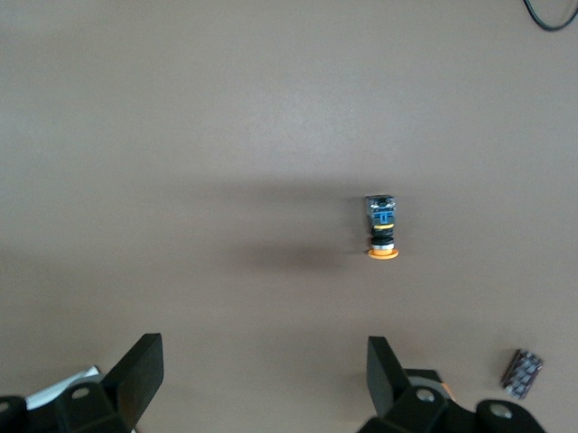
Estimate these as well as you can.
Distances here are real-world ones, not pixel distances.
[request] If I drew a straight line from the point at <481, 228> to the point at <186, 170>, how long would it be?
[reply] approx. 40.8 cm
[request] Please tell me the depth of the point at <186, 170> as seen from the camera.
[reply] approx. 47.7 cm
[request] Which is closest to the camera between the point at <481, 228> and the point at <373, 382>?
[reply] the point at <373, 382>
[request] Could you estimate how far the point at <382, 177> is from the camera?
[reply] approx. 46.4 cm
